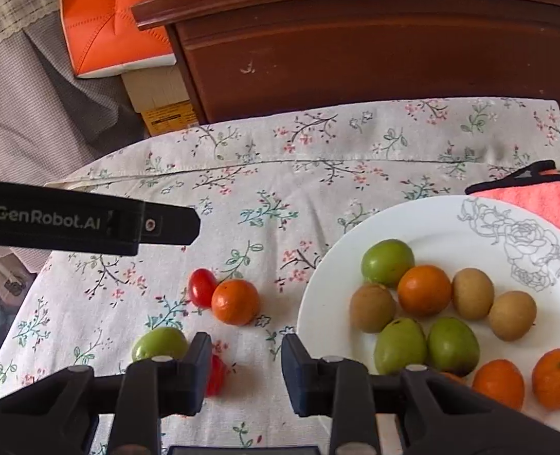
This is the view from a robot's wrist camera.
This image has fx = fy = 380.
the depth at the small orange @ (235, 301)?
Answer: That's 225 mm.
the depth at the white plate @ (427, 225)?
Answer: That's 253 mm.
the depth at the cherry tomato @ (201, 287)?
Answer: That's 245 mm.
